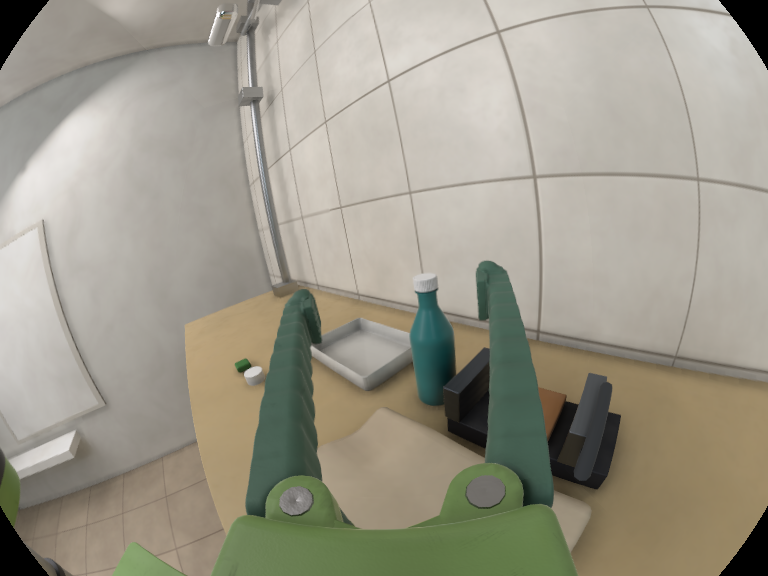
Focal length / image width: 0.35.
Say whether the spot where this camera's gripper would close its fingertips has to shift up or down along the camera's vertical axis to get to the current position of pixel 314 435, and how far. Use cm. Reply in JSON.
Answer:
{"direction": "down", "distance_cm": 5.5}

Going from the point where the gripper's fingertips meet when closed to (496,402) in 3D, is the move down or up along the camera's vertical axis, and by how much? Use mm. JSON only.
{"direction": "down", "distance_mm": 31}

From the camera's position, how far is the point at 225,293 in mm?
1457

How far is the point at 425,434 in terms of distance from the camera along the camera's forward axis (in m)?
0.249

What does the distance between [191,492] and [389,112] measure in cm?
197.4

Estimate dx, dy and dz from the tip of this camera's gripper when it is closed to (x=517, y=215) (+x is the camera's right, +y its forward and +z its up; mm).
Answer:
(235, 202, 141)

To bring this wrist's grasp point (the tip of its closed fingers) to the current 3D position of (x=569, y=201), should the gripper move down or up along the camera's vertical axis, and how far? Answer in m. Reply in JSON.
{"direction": "up", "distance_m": 0.152}

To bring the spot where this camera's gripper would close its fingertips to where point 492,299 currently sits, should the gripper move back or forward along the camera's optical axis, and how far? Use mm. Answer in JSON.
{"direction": "back", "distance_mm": 77}

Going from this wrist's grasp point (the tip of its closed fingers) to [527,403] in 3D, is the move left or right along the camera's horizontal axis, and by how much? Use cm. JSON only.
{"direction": "right", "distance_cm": 3.5}

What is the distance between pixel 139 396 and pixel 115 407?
218mm

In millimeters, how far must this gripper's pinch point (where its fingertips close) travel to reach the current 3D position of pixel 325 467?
208

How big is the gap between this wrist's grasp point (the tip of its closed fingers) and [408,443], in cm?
15.9

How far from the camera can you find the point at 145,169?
3.246ft

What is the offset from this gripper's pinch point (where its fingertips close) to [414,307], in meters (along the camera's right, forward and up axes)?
(0.073, 0.493, -0.046)

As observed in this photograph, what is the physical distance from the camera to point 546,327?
45.7 cm

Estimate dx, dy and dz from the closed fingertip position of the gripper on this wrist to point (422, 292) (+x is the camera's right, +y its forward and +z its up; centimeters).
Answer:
(3.9, 10.7, 0.1)

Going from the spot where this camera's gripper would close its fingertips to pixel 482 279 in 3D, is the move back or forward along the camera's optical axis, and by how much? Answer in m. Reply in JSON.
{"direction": "back", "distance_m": 0.047}

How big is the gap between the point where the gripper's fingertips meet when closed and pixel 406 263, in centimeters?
46.9

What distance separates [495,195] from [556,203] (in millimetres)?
120

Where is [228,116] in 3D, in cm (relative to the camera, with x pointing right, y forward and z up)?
(-100.8, 126.6, 111.1)
